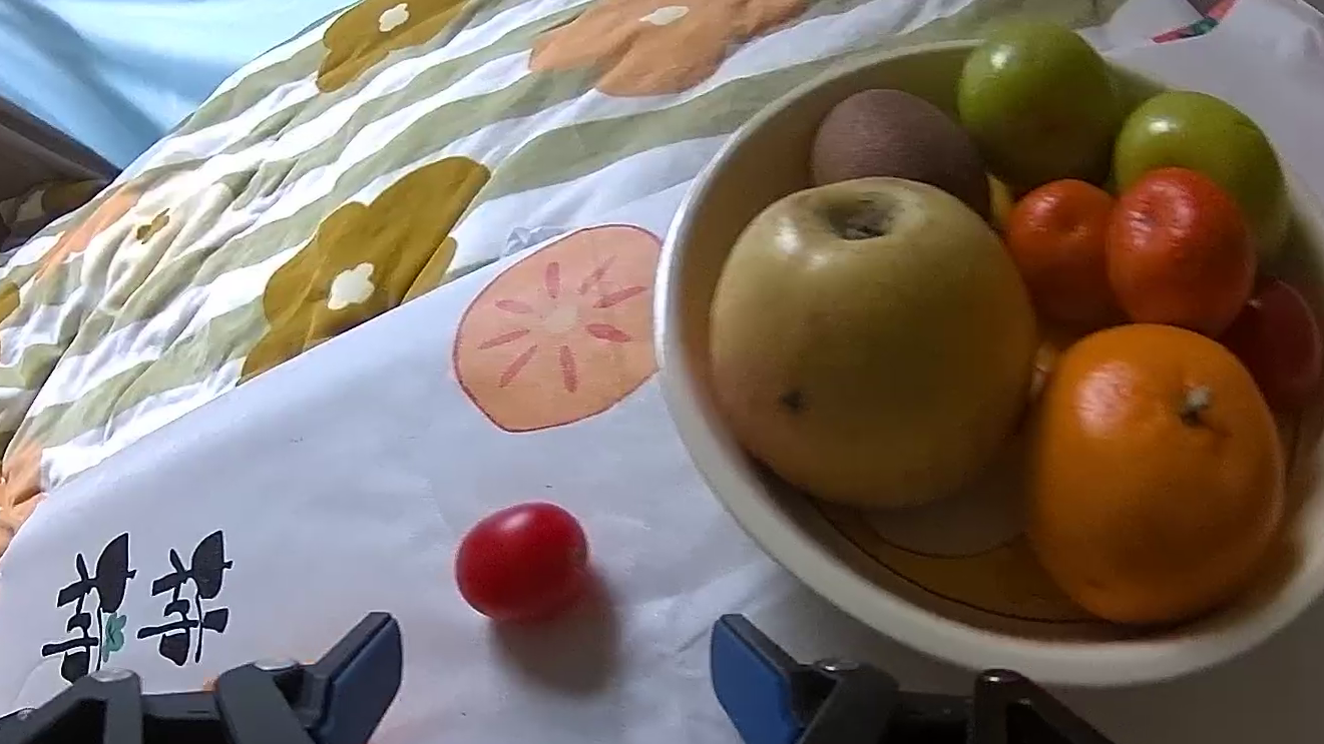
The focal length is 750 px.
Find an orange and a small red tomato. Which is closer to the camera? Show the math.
Orange: pixel (1155, 489), depth ≈ 9.9 cm
Small red tomato: pixel (520, 561), depth ≈ 18.3 cm
Depths: 9.9 < 18.3
Answer: orange
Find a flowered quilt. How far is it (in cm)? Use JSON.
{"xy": [553, 72], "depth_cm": 67.9}
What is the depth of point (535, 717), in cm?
18.2
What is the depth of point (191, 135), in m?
1.01
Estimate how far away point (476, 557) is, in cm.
18.9
